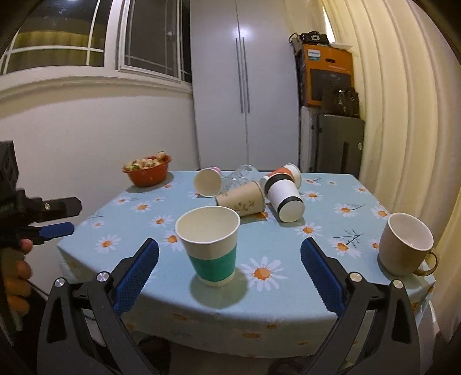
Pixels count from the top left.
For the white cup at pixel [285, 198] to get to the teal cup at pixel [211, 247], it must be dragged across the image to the left.
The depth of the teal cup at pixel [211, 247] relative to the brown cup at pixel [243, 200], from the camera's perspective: closer.
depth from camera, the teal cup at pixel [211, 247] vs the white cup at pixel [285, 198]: closer
